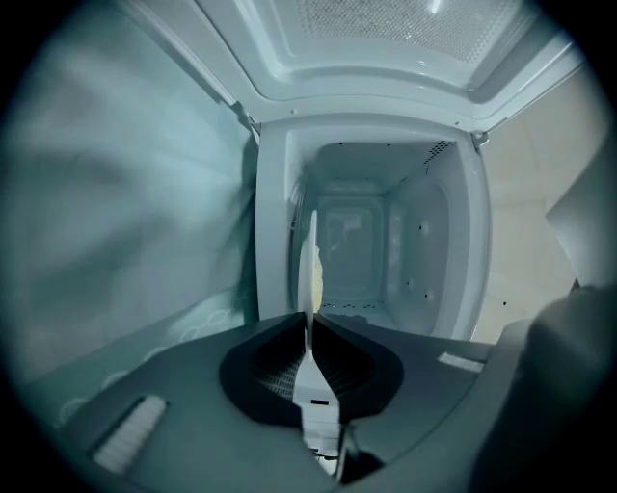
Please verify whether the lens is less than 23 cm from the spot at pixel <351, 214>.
Nope

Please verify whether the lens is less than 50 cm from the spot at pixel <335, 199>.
Yep

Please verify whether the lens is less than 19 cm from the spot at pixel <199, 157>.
Yep

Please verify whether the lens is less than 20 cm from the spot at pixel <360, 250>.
Nope

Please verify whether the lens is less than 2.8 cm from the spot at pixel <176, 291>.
Nope

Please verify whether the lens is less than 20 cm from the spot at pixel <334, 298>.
Nope

